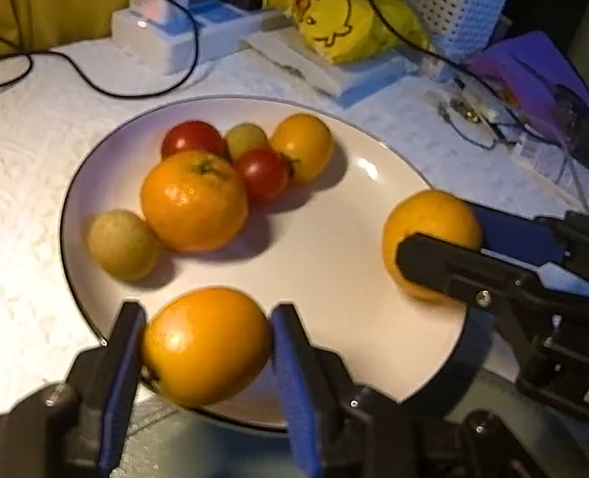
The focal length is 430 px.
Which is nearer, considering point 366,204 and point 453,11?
point 366,204

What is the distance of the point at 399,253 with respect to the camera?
156mm

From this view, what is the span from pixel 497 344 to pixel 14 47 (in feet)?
1.24

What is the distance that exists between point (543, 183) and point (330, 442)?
0.33 metres

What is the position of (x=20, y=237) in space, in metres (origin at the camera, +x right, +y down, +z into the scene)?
(-0.123, 0.001, 0.162)

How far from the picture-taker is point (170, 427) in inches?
5.30

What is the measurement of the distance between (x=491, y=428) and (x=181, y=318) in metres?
0.08

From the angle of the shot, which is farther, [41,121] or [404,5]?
[404,5]

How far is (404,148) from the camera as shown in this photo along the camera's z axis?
11.33 inches

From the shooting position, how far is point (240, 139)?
20.6 cm

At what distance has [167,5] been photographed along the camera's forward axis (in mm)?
257

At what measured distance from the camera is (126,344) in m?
0.09

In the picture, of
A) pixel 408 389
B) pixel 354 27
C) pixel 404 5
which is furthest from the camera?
pixel 404 5

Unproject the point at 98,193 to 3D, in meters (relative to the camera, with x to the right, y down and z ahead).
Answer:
(-0.082, -0.019, 0.165)

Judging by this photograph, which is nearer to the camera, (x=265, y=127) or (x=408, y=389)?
(x=408, y=389)

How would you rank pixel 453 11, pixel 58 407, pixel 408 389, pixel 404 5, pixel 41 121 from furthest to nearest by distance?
1. pixel 453 11
2. pixel 404 5
3. pixel 41 121
4. pixel 408 389
5. pixel 58 407

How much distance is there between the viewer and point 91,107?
23.1 cm

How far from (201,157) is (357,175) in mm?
100

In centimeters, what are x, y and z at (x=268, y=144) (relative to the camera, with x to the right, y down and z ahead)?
(-1.3, -4.9, 21.3)

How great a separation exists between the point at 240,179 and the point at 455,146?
210mm

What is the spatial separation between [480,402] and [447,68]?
1.017 feet

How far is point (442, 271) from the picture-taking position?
14.4 cm

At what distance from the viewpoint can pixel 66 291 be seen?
0.509 ft
